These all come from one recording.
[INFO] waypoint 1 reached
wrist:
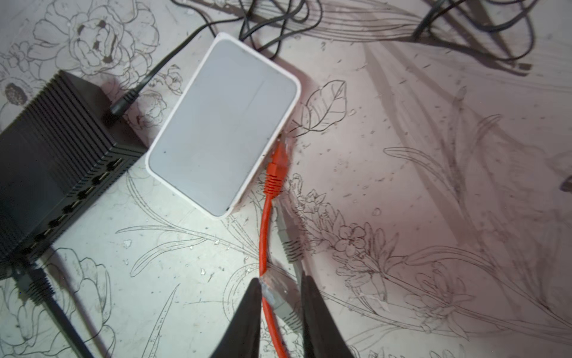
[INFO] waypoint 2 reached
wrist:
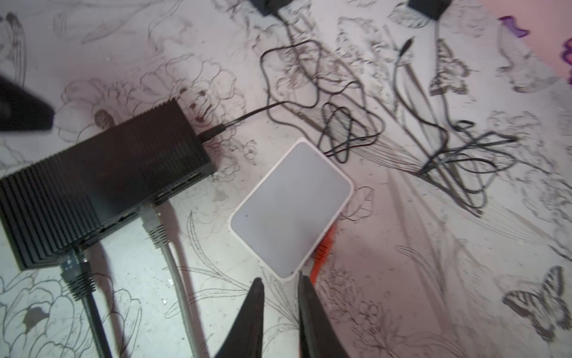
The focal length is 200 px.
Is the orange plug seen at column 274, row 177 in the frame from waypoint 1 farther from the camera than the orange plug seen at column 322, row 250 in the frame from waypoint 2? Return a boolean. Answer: false
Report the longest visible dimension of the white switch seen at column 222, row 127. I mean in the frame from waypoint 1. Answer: 103 mm
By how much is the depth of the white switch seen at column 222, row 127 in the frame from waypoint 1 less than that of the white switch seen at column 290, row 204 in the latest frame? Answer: 40 mm
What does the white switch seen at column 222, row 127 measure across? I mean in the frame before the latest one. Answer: 70 mm
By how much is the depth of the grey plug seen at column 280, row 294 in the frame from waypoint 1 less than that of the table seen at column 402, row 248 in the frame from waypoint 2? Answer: 61 mm
